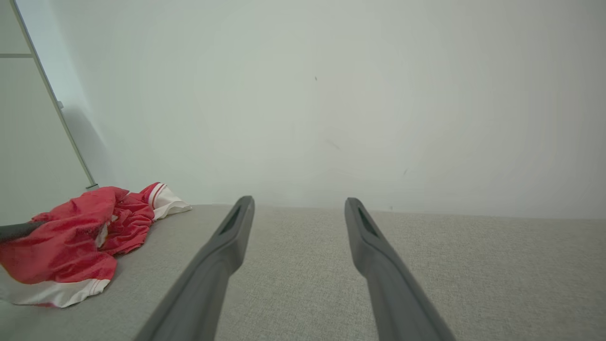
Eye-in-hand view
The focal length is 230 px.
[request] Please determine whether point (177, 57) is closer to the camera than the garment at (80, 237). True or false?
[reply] False
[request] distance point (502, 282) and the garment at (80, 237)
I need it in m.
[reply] 0.53
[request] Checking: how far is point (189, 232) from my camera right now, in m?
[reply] 0.43
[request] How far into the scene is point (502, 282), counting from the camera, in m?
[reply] 0.22
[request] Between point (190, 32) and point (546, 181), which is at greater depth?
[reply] point (190, 32)
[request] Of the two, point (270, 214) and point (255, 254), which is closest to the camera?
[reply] point (255, 254)
